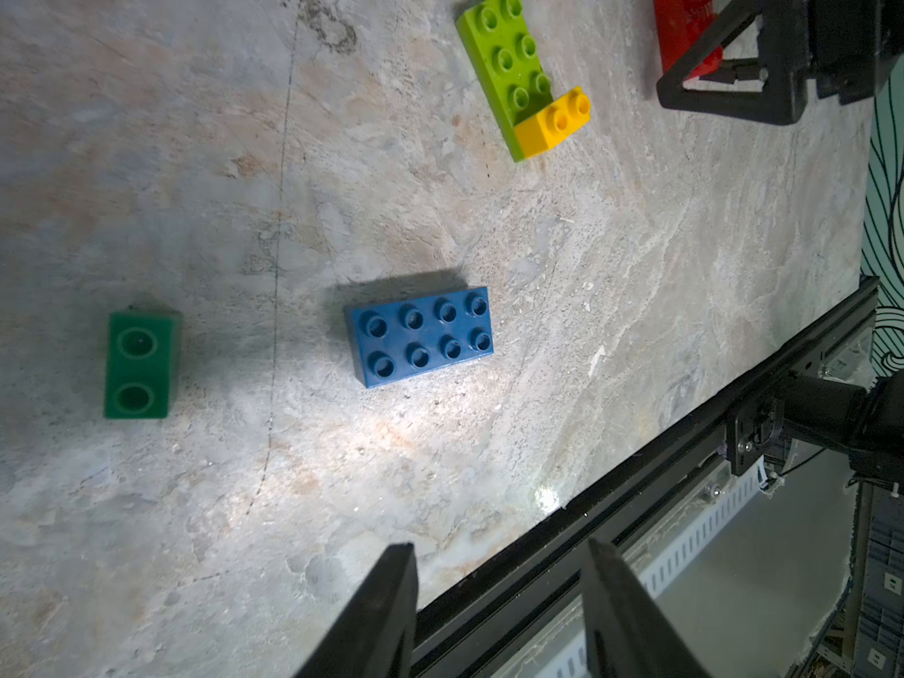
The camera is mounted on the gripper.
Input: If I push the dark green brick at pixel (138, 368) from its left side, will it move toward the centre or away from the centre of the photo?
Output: toward the centre
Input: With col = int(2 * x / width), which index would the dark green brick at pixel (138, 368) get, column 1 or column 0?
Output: column 0
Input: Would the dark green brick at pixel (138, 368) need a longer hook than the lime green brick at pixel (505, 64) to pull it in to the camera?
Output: no
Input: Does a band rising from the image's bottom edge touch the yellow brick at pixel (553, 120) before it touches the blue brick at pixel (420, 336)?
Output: no
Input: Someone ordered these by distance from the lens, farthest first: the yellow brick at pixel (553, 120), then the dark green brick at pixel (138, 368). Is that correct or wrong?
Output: correct
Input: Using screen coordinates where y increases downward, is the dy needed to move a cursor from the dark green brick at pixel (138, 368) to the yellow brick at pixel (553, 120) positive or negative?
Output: negative
